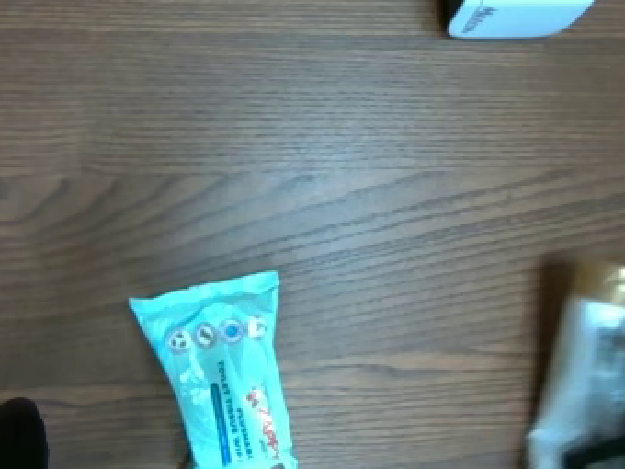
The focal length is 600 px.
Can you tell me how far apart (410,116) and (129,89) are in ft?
0.592

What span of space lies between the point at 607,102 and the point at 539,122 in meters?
0.058

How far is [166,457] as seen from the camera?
0.371 metres

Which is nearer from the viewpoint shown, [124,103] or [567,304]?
[124,103]

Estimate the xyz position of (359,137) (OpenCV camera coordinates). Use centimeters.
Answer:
(3.2, -6.4, 39.3)

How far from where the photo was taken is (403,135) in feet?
1.303

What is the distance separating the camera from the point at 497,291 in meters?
0.405

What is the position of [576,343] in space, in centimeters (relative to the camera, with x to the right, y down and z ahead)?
(17.9, 7.3, 39.3)

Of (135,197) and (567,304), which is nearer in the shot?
(135,197)

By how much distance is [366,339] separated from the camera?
0.391 m

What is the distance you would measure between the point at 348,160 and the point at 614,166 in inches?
7.84

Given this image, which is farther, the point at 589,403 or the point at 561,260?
the point at 561,260

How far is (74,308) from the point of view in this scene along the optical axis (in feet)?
1.197

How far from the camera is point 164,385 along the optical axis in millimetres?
371

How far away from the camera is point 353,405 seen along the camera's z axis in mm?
388

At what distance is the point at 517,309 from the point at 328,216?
0.148 m

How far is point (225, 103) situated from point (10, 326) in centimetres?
18.3

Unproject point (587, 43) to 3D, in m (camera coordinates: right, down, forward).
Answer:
(0.201, -0.139, 0.419)

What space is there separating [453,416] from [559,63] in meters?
0.259

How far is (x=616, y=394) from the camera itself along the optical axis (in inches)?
15.17

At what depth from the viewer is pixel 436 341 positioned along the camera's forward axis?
39.8 cm
